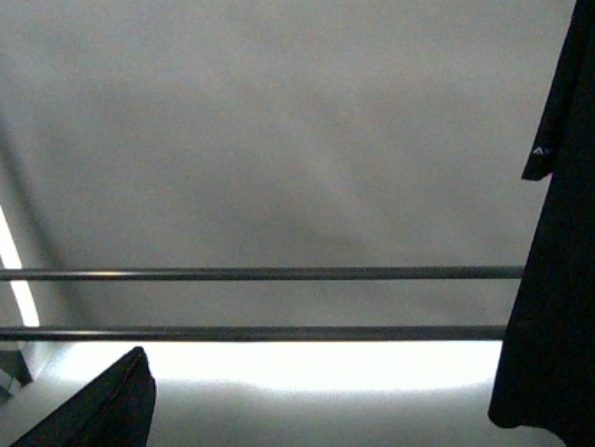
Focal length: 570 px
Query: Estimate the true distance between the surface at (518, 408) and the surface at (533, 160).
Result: 41.3 cm
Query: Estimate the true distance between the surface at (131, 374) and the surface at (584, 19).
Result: 70.0 cm
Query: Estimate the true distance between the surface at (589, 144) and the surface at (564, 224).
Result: 11.1 cm
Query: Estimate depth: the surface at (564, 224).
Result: 72.4 cm
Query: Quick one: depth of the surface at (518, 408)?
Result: 89.6 cm
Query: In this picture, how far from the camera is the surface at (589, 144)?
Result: 67.1 cm
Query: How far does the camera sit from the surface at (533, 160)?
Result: 74.5 cm
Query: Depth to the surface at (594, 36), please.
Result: 64.1 cm
